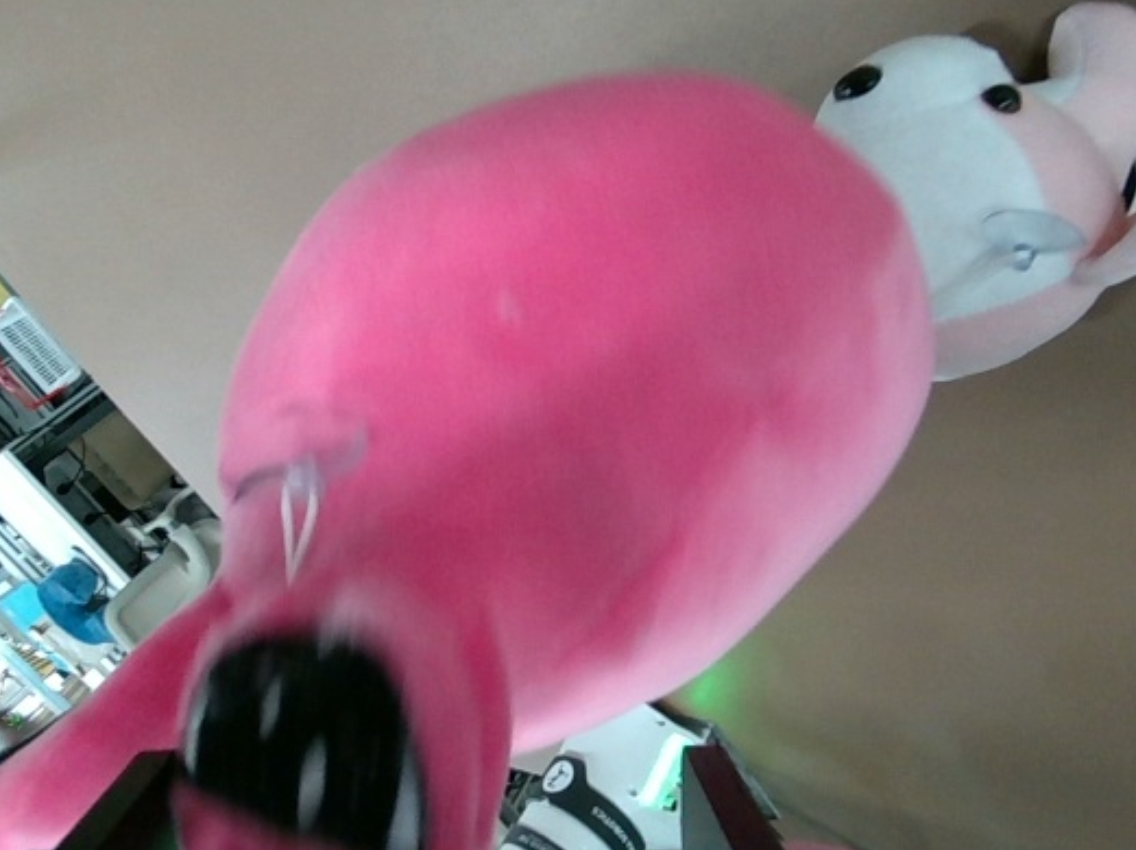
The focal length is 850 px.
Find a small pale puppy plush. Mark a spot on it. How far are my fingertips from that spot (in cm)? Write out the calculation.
Where the fingertips would meet: at (433, 761), depth ≈ 16.4 cm
Small pale puppy plush: at (1010, 190), depth ≈ 24.8 cm
Ahead = object depth − fingertip depth = 24.8 − 16.4 = 8.4 cm
Right of the fingertips ≈ 16.5 cm
Down from the fingertips ≈ -13.8 cm
Total distance = √(ahead² + right² + down²) = √(8.4² + 16.5² + (-13.8)²) = 23.1 cm
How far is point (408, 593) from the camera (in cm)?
13.9
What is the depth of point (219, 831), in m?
0.127
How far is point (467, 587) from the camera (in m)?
0.143
